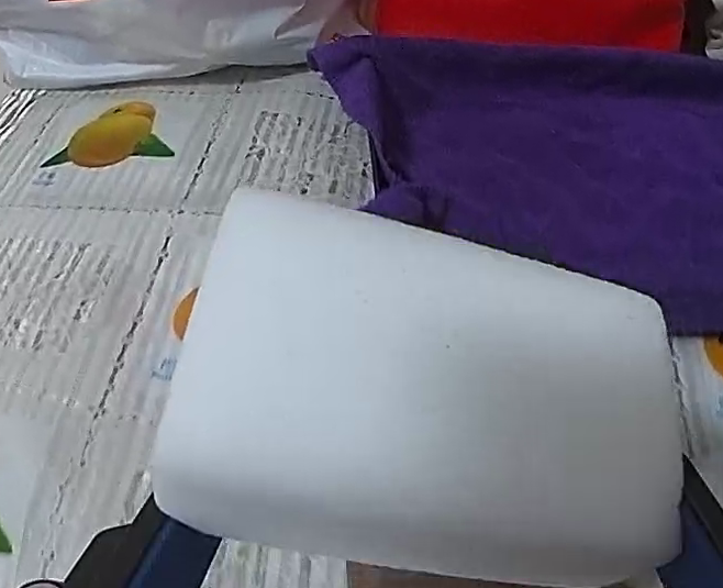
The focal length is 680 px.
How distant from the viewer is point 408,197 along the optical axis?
0.305 meters

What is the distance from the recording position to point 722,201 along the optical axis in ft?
1.137

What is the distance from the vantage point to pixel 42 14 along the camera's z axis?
381 mm

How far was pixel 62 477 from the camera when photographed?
0.245 meters

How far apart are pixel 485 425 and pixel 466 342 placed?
13 mm

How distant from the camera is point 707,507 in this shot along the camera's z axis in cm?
9.2

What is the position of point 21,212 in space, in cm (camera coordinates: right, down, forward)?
(-19.7, -4.5, 35.2)

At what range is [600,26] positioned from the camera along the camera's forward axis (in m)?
0.433

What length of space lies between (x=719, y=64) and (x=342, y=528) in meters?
0.452

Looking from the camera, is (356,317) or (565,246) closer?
(356,317)

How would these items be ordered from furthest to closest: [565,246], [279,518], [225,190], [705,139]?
[705,139] → [225,190] → [565,246] → [279,518]

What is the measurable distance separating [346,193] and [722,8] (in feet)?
1.090

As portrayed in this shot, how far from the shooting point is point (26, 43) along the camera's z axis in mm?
416

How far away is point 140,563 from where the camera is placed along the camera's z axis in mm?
84

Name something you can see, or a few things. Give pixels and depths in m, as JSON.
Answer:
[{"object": "fruit-print table", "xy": [26, 315], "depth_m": 0.301}, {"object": "sponge", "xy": [411, 392], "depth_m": 0.095}]

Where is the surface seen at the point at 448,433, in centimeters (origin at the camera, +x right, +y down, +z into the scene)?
(1.2, 2.0, 9.3)

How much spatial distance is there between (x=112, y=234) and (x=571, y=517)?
302 millimetres

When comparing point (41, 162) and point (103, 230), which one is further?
point (41, 162)
